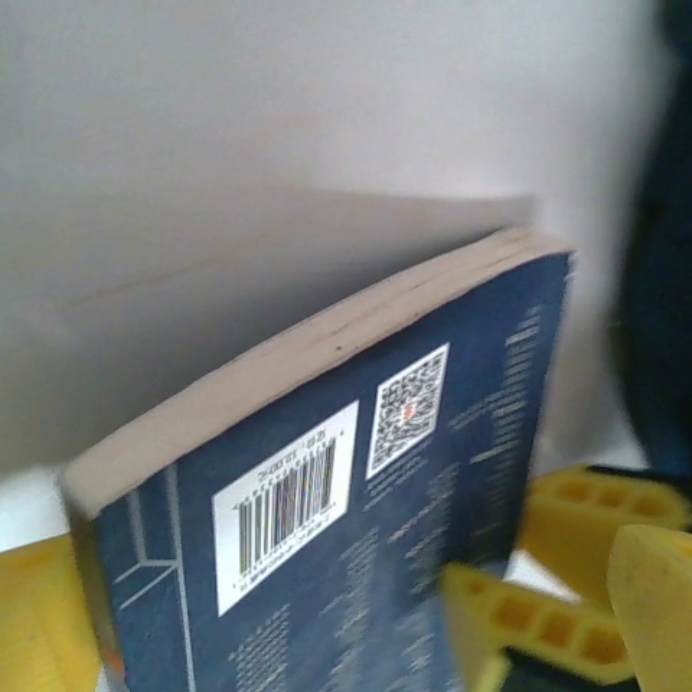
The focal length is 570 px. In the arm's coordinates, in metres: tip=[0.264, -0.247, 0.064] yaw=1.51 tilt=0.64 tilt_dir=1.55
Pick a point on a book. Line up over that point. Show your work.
Book: pixel (270, 522)
Where the gripper would land: (304, 497)
Gap right in the picture ≈ -0.008 m
Gap up in the picture ≈ -0.001 m
Picture right, in the arm's axes = (cos(yaw), sin(yaw)) = (cos(1.51), sin(1.51)) = (0.061, 0.998)
Picture up, in the arm's axes = (-sin(yaw), cos(yaw)) = (-0.998, 0.061)
Move = gap right * picture right + gap up * picture up = -0.008 * (0.061, 0.998) + (-0.001) * (-0.998, 0.061) = (0.001, -0.008) m
Goal = tip + move = (0.264, -0.247) + (0.001, -0.008) = (0.265, -0.255) m
Length of the move = sqrt(0.001^2 + (-0.008)^2) = 0.008 m
Lined up already (within 0.02 m)? 0.008 < 0.02, so yes
